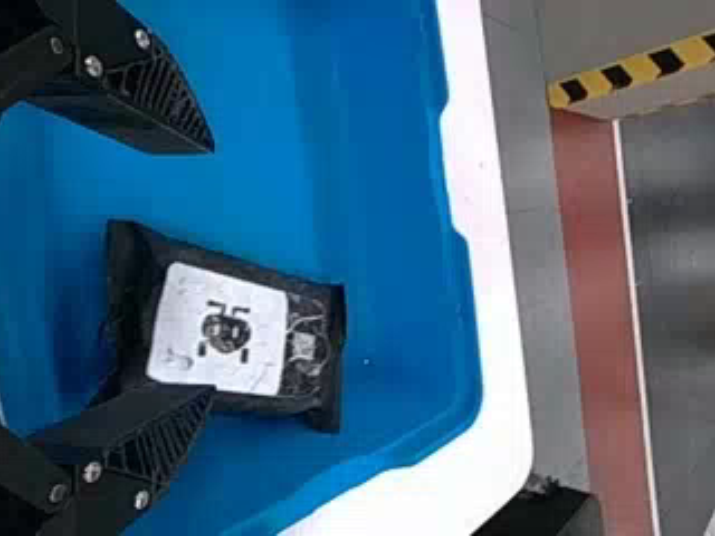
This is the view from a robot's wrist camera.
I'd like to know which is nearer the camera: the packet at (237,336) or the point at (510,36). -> The packet at (237,336)
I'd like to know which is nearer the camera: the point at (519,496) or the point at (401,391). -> The point at (401,391)
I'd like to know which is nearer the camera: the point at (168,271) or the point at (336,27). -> The point at (168,271)
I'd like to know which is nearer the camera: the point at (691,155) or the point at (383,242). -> The point at (383,242)
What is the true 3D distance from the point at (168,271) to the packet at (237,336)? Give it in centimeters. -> ~4.6 centimetres
